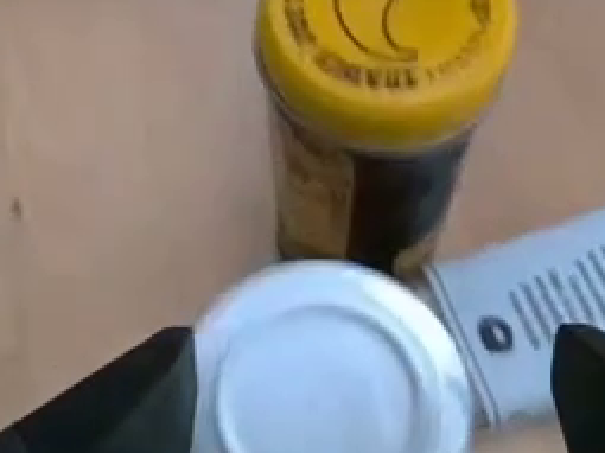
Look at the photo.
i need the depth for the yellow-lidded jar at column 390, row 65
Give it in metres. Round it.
0.14 m

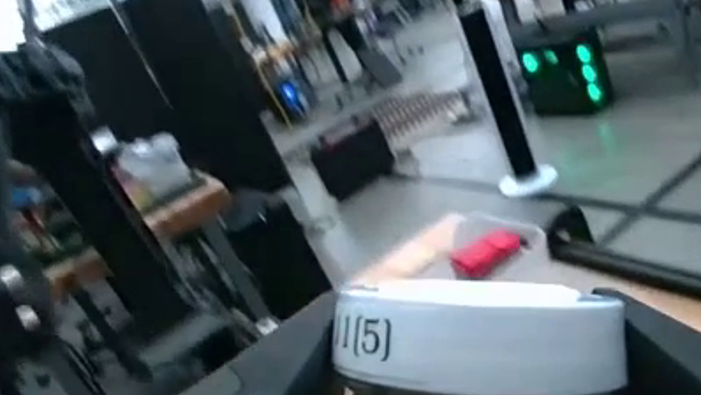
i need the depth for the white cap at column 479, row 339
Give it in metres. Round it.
0.08 m

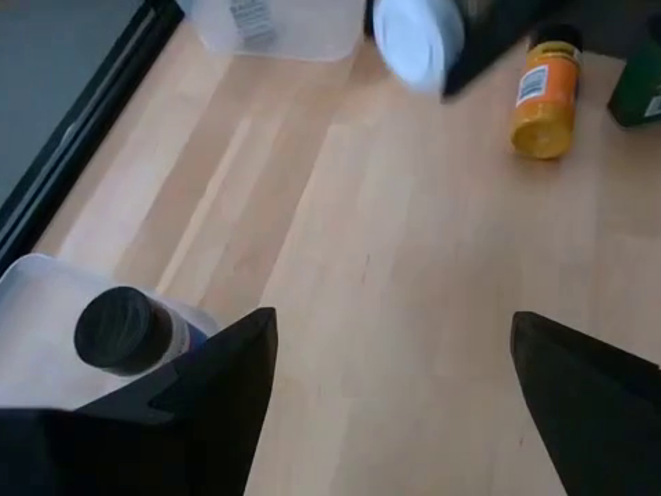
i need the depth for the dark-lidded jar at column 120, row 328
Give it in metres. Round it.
0.24 m

